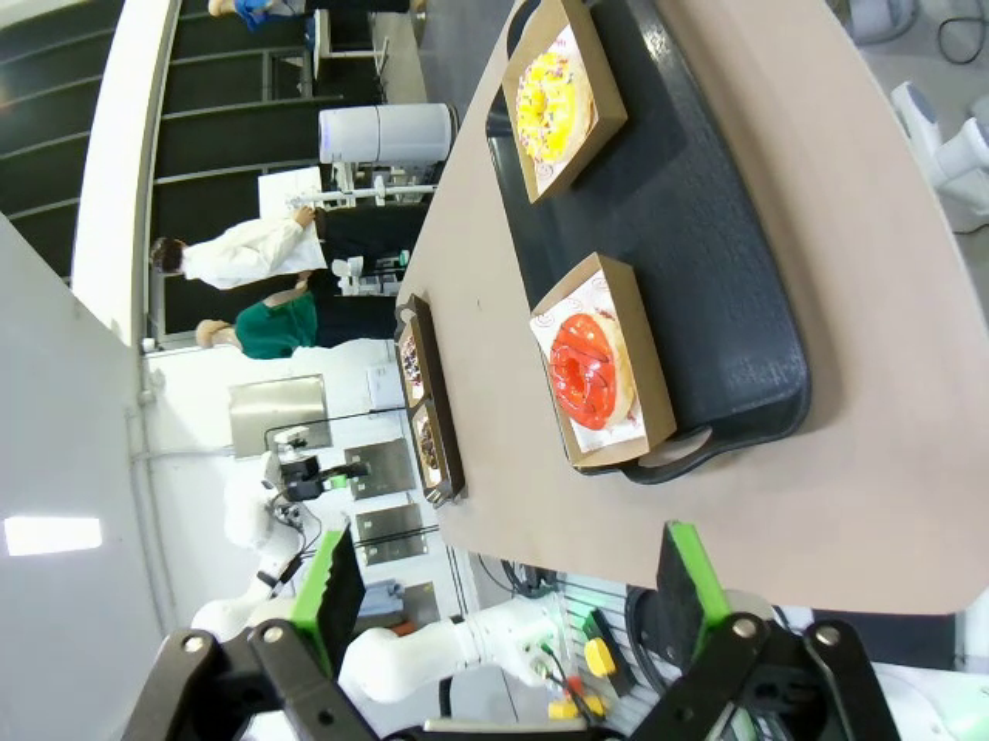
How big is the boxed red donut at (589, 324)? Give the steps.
Physical span ≈ 14.8 cm
Opposite edges: (573, 267), (628, 458)
Span in pixels = √((628 - 573)² + (458 - 267)²) = 199 px
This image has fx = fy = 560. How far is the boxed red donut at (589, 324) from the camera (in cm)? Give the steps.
Depth = focal length × physical span / span in pixels = 560 × 14.8 / 199 = 41.6 cm
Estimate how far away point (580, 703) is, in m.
0.89
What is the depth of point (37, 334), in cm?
225.5
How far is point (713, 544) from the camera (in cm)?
36.2
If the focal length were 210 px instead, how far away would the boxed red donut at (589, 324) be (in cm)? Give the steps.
Depth = focal length × physical span / span in pixels = 210 × 14.8 / 199 = 15.6 cm
